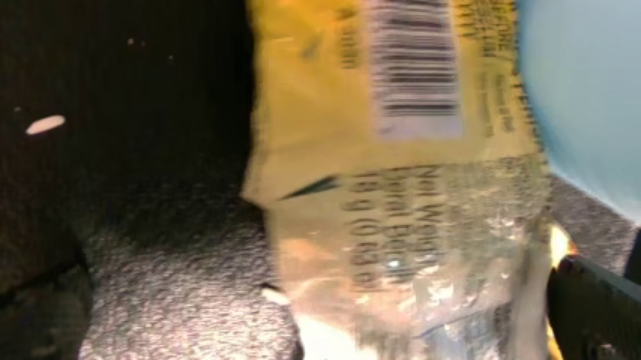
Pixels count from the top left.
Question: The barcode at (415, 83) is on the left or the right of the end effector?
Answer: Going by the photo, right.

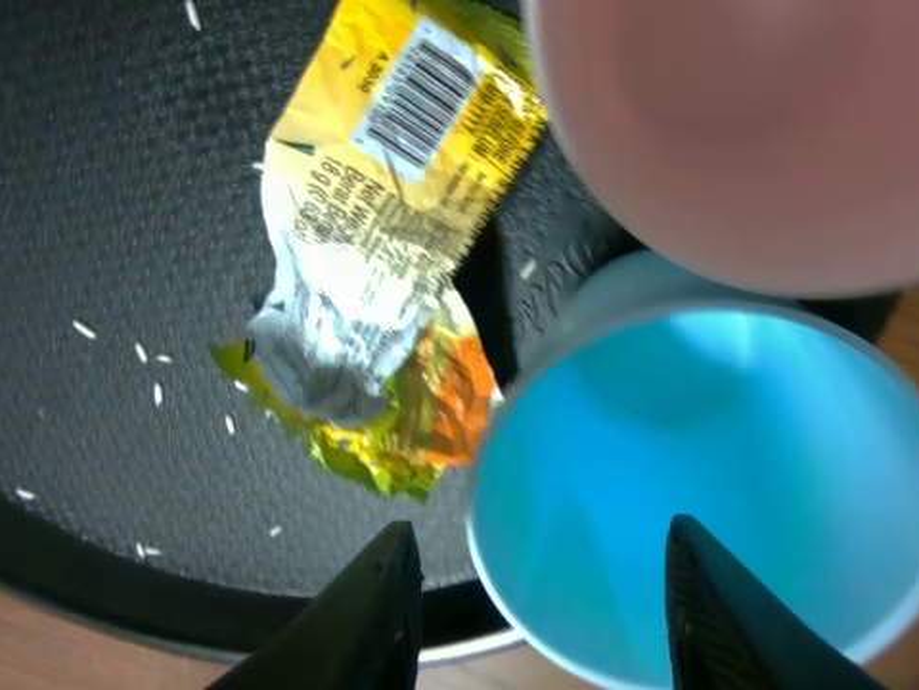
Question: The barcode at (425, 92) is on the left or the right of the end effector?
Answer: Going by the photo, left.

